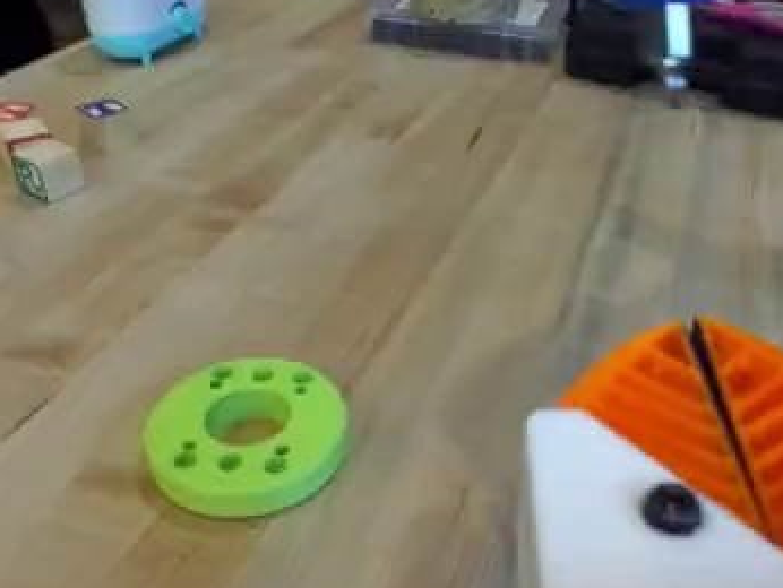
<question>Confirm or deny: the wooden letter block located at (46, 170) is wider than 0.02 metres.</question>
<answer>yes</answer>
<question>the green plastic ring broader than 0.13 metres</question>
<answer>no</answer>
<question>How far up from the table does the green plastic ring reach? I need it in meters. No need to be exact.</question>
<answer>In this pose, the height of the green plastic ring is 0.02 metres.</answer>
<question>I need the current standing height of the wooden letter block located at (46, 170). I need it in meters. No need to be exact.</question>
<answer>As it sits, the wooden letter block located at (46, 170) is 0.03 metres tall.</answer>
